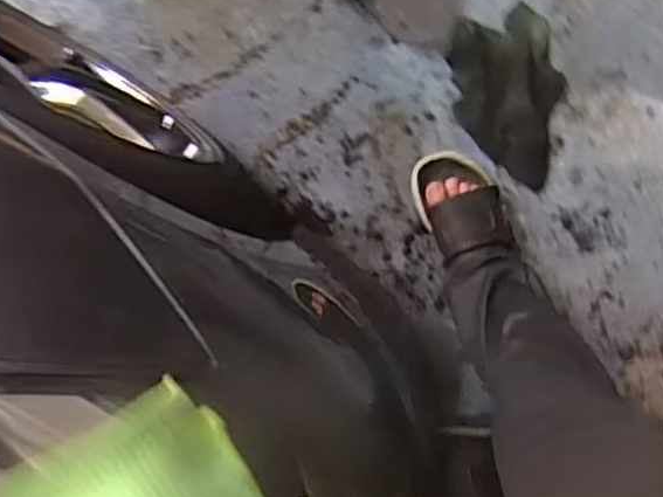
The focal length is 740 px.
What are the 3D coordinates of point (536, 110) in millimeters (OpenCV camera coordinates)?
(291, -196, 1035)

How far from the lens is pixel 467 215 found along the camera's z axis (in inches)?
40.83

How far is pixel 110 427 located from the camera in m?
0.428

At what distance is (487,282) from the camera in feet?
3.102

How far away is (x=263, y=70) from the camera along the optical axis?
42.82 inches

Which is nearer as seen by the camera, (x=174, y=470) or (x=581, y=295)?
(x=174, y=470)

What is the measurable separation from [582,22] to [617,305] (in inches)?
16.45

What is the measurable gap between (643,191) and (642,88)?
14.8 cm

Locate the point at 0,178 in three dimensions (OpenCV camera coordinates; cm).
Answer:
(-26.4, -5.6, 62.9)

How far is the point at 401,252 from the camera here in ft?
3.620

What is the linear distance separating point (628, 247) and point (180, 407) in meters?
0.814

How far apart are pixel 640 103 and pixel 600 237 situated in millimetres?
201

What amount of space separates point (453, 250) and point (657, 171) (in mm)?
324

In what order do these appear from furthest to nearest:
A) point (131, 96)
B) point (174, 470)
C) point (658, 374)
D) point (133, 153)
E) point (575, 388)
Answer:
point (658, 374)
point (131, 96)
point (133, 153)
point (575, 388)
point (174, 470)

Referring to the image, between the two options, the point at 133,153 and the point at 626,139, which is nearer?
the point at 133,153

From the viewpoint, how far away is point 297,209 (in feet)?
3.622

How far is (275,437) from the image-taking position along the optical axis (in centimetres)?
58.7

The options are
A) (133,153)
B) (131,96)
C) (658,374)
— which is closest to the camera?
(133,153)

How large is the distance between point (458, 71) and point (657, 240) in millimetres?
384

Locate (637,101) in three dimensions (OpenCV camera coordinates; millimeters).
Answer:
(440, -212, 1032)

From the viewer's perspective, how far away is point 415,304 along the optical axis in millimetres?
1109

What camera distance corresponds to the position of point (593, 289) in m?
1.076
